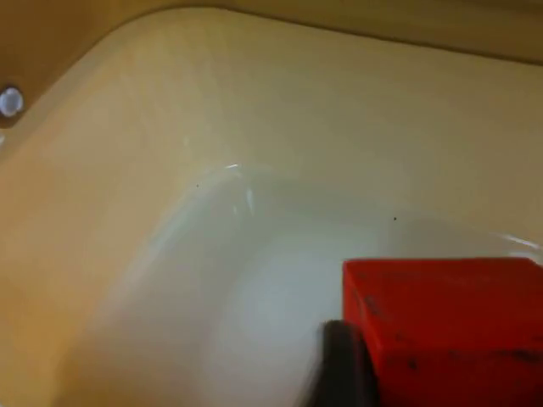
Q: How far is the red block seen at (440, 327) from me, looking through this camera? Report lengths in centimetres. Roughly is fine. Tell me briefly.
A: Looks like 10 centimetres.
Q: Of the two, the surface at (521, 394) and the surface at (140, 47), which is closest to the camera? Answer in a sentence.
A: The surface at (521, 394) is closest.
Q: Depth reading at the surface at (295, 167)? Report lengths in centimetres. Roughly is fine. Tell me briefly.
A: Approximately 37 centimetres.
